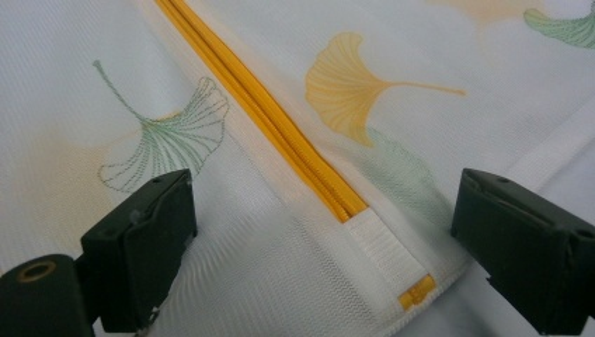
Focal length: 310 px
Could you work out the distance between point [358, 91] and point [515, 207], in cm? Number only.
7.3
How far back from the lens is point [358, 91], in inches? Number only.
4.9
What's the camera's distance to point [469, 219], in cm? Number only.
7.9
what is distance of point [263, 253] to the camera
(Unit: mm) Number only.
84
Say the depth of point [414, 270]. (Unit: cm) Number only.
8.0
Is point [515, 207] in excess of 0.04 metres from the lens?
Yes.
